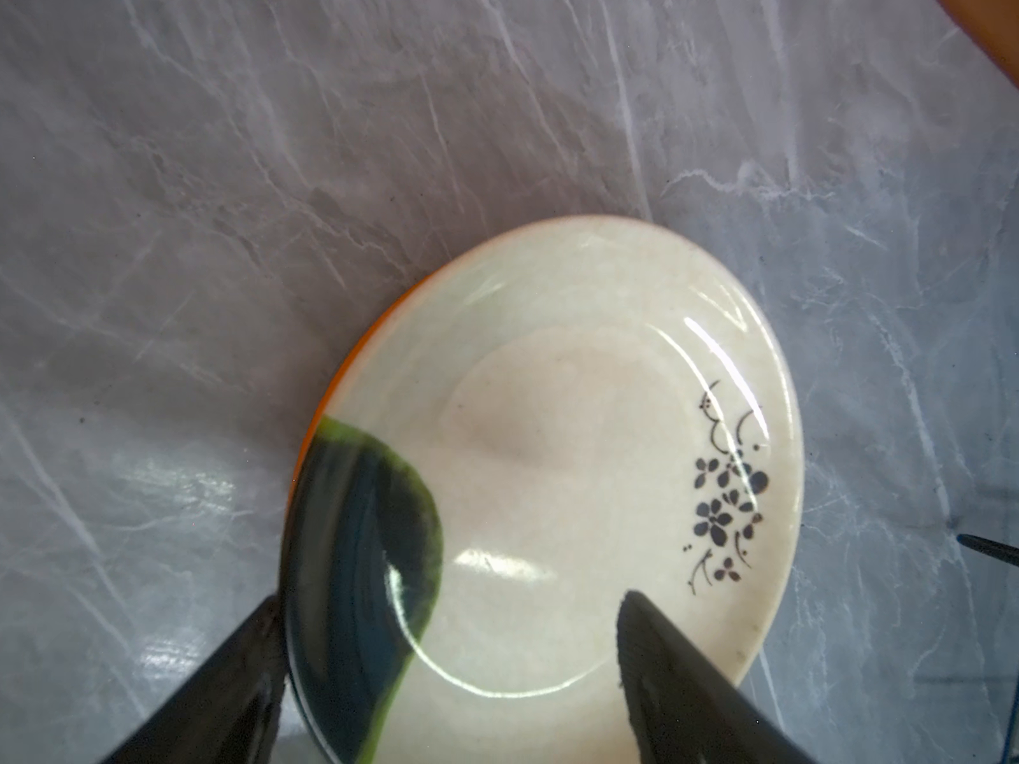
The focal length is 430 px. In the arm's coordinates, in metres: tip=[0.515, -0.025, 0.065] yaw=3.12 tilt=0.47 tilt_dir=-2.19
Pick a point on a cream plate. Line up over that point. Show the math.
Cream plate: pixel (554, 449)
Going straight down, the gripper lands at: (430, 571)
Offset right in the image: about 0.038 m
Offset up in the image: about 0.027 m
Image right, in the arm's axes = (cos(yaw), sin(yaw)) = (cos(3.12), sin(3.12)) = (-1.000, 0.022)
Image up, in the arm's axes = (-sin(yaw), cos(yaw)) = (-0.022, -1.000)
Move = offset right * image right + offset up * image up = 0.038 * (-1.000, 0.022) + 0.027 * (-0.022, -1.000) = (-0.039, -0.026) m
New position = tip + move = (0.515, -0.025) + (-0.039, -0.026) = (0.476, -0.051) m
Length of the move = sqrt((-0.039)^2 + (-0.026)^2) = 0.047 m
Lined up already (within 0.02 m)? 0.047 >= 0.02, so no
